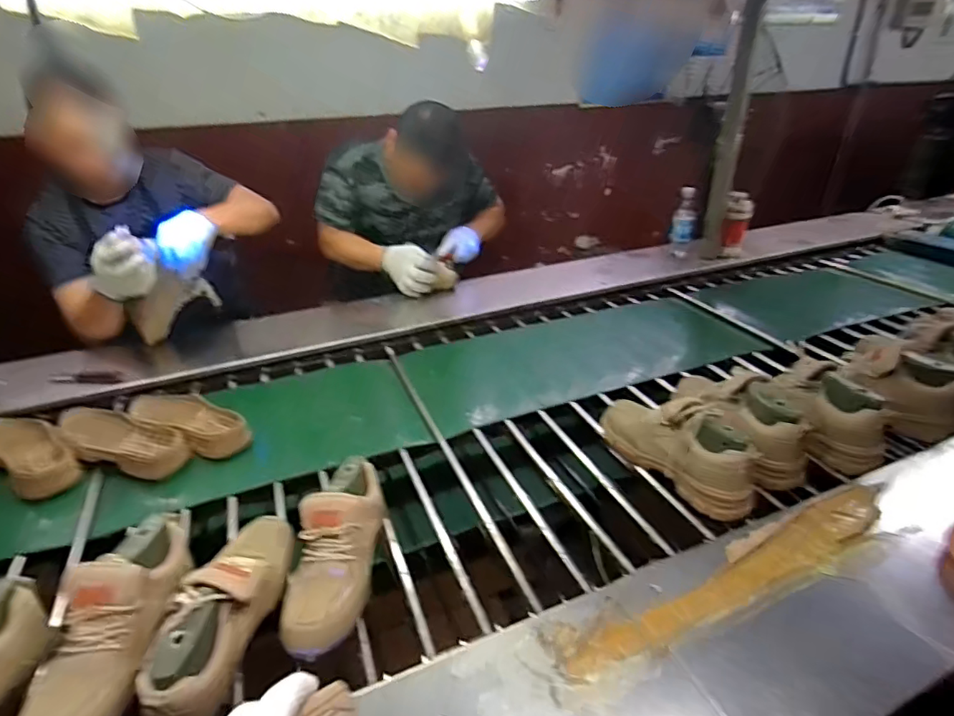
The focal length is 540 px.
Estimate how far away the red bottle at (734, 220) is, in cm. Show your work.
Edge pixels: (742, 191), (730, 257)
Real size across the view: about 20.2 cm
Apparent size = sqrt((742 - 730)^2 + (257 - 191)^2) = 67 px
Distance from the camera = focal length * real size / apparent size = 540 * 20.2 / 67 = 162.8 cm
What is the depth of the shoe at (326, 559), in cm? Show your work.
Edge pixels: (350, 457), (316, 658)
Real size across the view: about 25.7 cm
Apparent size = sqrt((350 - 316)^2 + (658 - 457)^2) = 204 px
Distance from the camera = focal length * real size / apparent size = 540 * 25.7 / 204 = 68.0 cm
